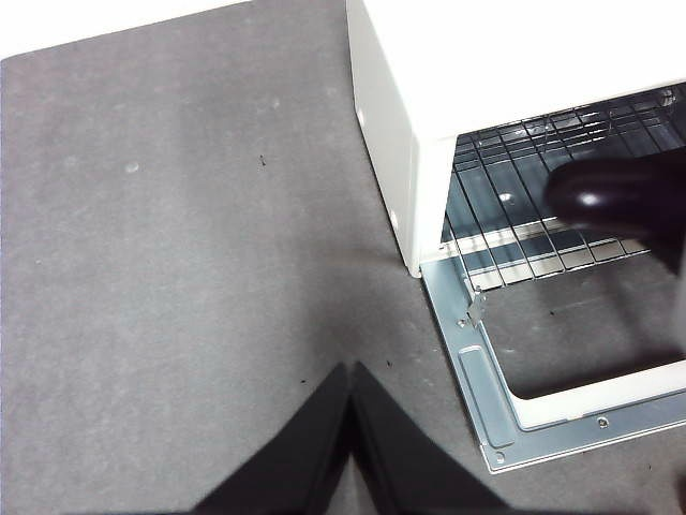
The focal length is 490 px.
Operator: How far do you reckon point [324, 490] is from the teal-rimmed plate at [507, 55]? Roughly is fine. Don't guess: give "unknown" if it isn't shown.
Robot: unknown
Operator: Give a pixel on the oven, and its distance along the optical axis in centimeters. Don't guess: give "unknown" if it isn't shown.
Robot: [493, 64], 28 cm
